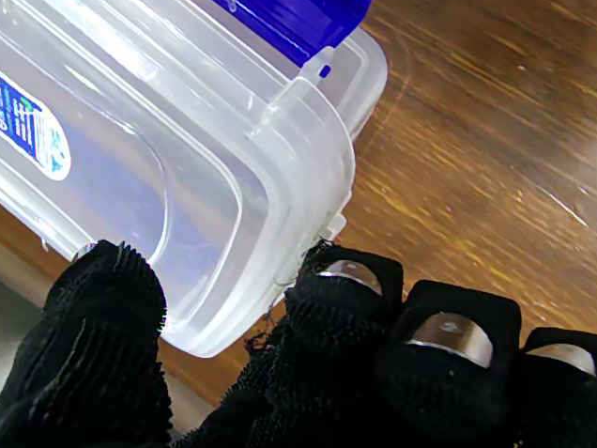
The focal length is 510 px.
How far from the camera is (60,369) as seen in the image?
8.8 centimetres

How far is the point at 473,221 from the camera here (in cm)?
18.3

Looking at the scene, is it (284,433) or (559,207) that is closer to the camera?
(284,433)

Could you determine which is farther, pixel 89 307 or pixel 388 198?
pixel 388 198

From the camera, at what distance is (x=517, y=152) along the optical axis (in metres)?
0.158

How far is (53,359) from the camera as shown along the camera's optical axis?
9.0 cm

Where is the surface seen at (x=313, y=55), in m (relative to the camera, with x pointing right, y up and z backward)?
(0.003, 0.038, -0.115)

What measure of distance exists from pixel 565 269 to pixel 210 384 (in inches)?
12.55

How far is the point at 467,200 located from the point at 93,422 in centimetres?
13.9

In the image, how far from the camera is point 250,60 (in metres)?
0.113

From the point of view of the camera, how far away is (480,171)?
0.554 feet

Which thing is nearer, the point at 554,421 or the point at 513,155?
the point at 554,421

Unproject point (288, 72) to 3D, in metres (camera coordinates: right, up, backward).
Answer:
(-0.002, 0.033, -0.113)

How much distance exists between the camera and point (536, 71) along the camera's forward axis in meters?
0.140

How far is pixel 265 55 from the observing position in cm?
11.3

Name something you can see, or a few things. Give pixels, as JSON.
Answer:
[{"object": "clear plastic container", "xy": [71, 73]}]

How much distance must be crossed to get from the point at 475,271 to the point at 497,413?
11.3cm
